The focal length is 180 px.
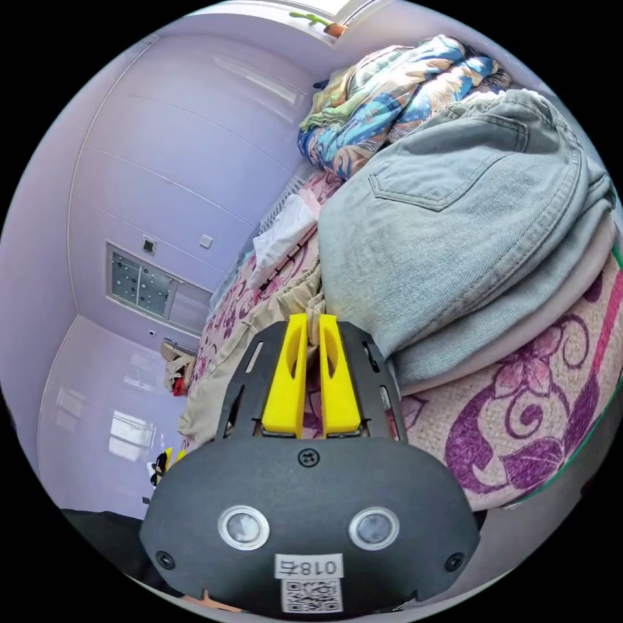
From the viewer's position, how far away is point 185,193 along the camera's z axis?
42.45 inches

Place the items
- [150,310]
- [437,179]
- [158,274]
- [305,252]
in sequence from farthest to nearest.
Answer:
[150,310], [158,274], [305,252], [437,179]

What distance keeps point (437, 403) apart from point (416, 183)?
0.677ft

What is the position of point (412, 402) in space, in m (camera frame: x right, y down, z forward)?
(0.087, 0.074, 0.137)

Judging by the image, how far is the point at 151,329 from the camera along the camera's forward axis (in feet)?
6.653

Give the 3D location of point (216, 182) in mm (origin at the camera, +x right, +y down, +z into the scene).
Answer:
(-772, -1070, 1095)

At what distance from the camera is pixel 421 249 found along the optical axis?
0.341 feet

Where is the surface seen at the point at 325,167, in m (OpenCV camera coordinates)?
(0.040, -0.513, 0.502)

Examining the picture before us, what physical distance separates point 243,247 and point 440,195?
5.136 feet

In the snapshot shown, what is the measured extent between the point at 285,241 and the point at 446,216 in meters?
0.414

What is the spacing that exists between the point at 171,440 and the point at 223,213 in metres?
2.991

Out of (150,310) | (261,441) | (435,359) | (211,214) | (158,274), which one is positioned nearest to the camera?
(261,441)

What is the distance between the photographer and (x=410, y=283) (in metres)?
0.102

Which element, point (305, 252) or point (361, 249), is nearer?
point (361, 249)

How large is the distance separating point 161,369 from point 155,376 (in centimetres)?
16.7

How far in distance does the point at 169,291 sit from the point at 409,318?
2.393 m

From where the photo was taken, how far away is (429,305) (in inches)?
3.48

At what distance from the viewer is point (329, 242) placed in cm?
21.5

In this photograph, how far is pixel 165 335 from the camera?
2155mm

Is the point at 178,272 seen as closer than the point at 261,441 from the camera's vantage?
No

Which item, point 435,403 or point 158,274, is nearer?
point 435,403

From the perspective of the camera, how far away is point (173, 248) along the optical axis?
1.386m

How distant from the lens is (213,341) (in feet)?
3.100
